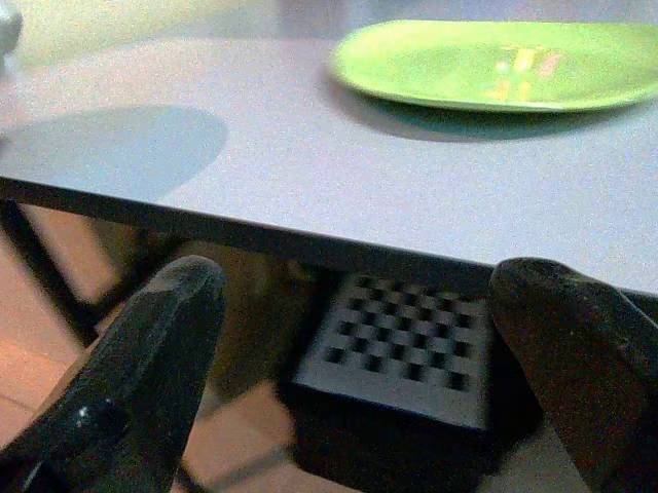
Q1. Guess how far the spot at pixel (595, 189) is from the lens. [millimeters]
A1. It's about 188 mm away.

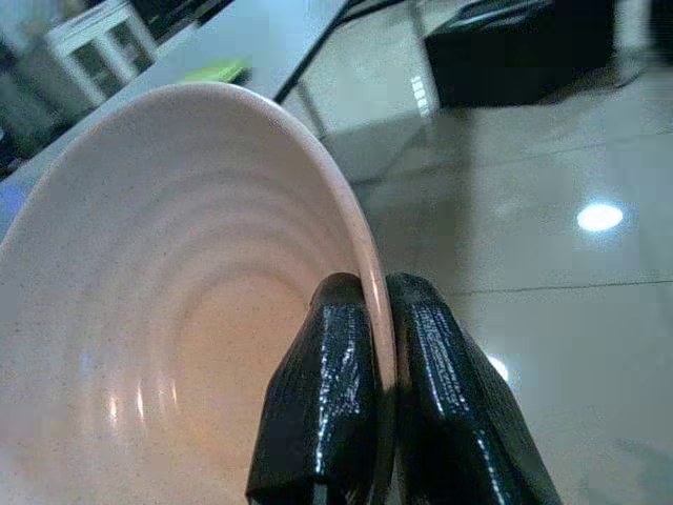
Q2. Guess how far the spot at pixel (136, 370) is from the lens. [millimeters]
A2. It's about 163 mm away.

